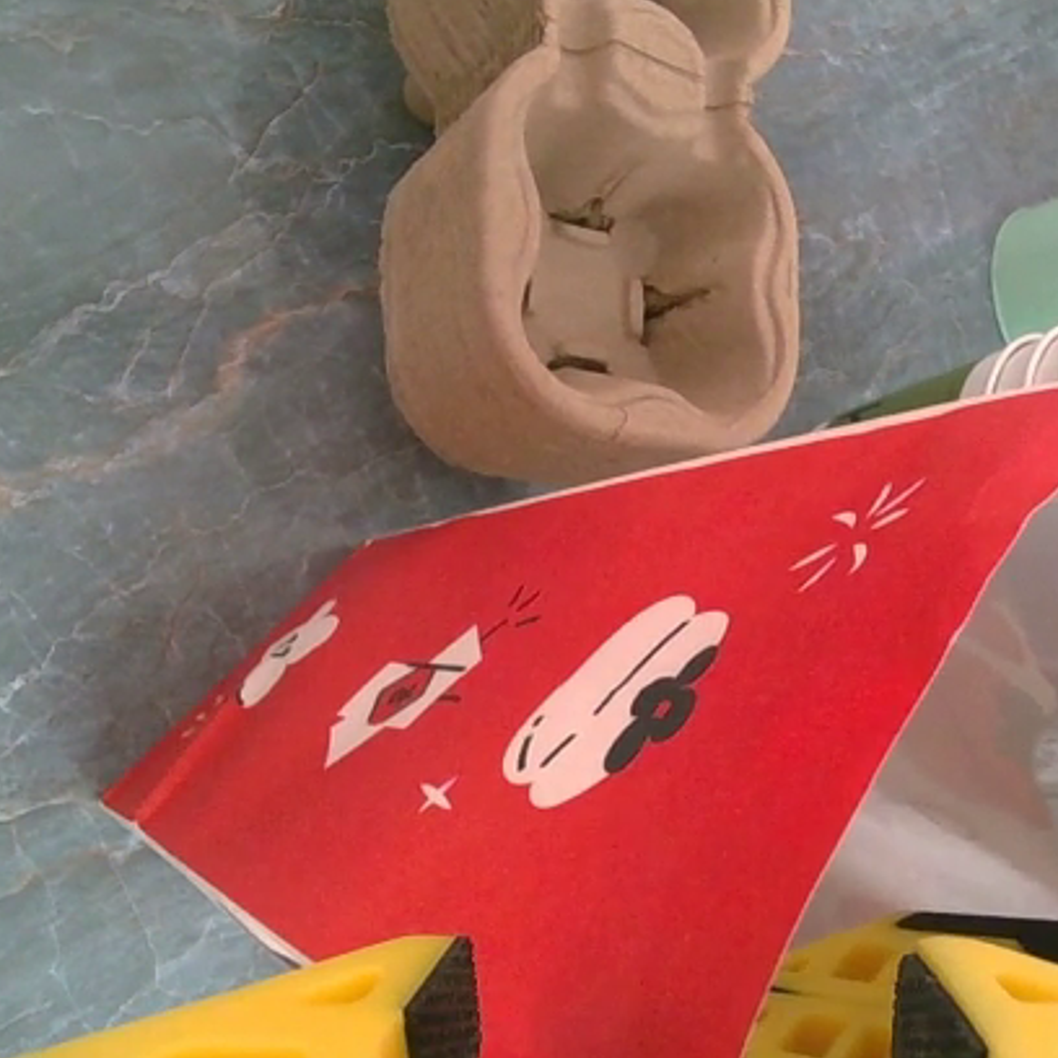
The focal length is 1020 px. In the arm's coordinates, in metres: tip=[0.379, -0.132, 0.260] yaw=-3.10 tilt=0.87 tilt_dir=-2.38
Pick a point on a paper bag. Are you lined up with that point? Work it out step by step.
Paper bag: at (584, 729)
Spot straight below the gripper: (642, 968)
Gap right in the image ~ 0.015 m (measured in the arm's xy plane; from this camera angle, the point appears left of the landing spot)
Gap up in the image ~ 0.022 m
Image right, in the arm's axes = (cos(yaw), sin(yaw)) = (cos(-3.10), sin(-3.10)) = (-0.999, -0.042)
Image up, in the arm's axes = (-sin(yaw), cos(yaw)) = (0.042, -0.999)
Move = gap right * image right + gap up * image up = 0.015 * (-0.999, -0.042) + 0.022 * (0.042, -0.999) = (-0.014, -0.023) m
Target = tip + move = (0.379, -0.132) + (-0.014, -0.023) = (0.365, -0.155) m
Distance to move = sqrt((-0.014)**2 + (-0.023)**2) = 0.027 m
Lined up (within 0.02 m)? 0.027 >= 0.02, so no
